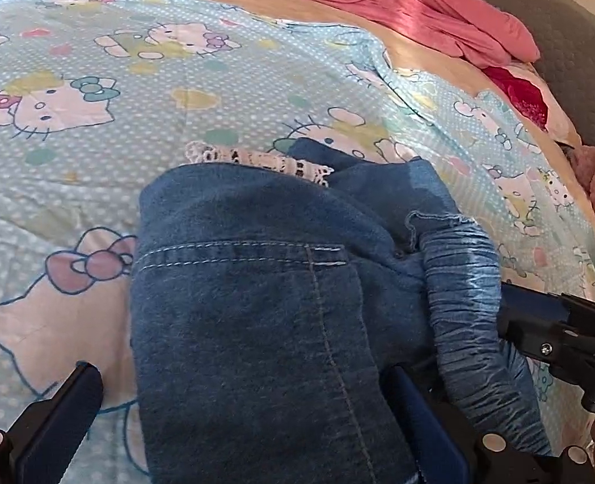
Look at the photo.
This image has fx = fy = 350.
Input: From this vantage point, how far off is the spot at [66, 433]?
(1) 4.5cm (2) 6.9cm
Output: (2)
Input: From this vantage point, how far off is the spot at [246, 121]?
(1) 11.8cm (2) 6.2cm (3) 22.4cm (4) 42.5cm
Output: (3)
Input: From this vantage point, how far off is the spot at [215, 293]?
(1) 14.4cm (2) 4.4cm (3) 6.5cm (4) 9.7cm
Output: (4)
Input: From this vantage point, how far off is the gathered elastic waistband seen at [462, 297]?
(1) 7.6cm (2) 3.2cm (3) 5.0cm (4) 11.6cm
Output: (4)
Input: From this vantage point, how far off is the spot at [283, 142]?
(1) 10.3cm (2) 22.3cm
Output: (2)
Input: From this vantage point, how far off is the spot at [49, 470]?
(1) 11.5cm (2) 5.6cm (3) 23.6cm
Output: (2)
